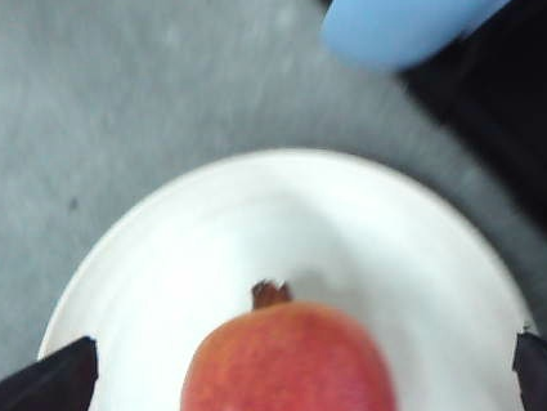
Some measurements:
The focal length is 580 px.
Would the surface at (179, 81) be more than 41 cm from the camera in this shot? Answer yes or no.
No.

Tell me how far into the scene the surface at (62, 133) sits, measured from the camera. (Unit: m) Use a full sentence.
The surface at (62, 133) has a depth from the camera of 0.294 m.

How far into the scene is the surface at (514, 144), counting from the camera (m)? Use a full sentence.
From the lens, the surface at (514, 144) is about 0.227 m away.

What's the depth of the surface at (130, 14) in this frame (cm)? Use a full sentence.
The z-distance from the camera to the surface at (130, 14) is 30.3 cm.

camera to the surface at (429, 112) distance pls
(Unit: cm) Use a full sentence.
From the viewpoint of this photo, the surface at (429, 112) is 25.8 cm away.

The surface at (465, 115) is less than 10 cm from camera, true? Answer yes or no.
No.

